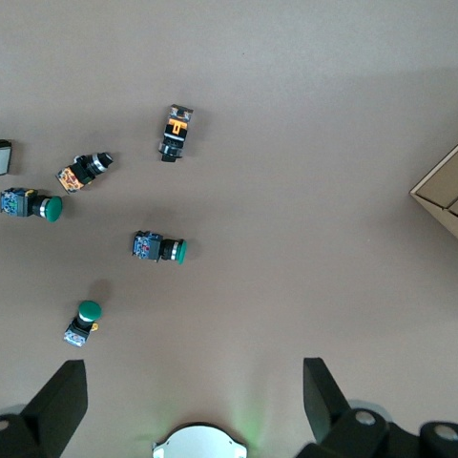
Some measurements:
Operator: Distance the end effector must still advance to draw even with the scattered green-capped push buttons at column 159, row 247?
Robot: That'd be 15.6 inches.
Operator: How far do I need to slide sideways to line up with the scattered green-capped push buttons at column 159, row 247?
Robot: Maybe 3.0 inches to the left.
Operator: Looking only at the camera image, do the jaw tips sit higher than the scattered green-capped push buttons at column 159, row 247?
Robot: No.
